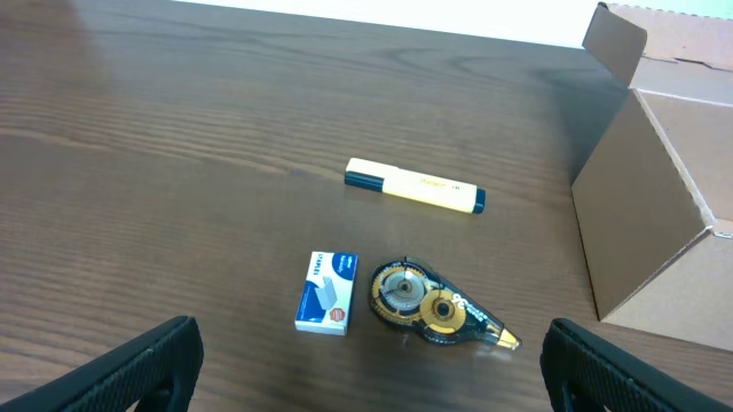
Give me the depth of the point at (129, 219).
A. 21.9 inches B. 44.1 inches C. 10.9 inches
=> C.
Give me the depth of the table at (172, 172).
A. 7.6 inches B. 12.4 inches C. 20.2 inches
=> B.
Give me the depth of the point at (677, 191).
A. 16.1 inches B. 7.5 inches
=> B.
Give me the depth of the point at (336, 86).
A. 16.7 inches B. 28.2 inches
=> A.
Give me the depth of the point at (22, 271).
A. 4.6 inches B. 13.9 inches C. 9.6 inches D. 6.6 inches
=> C.
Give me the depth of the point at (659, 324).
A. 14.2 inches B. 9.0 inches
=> B.
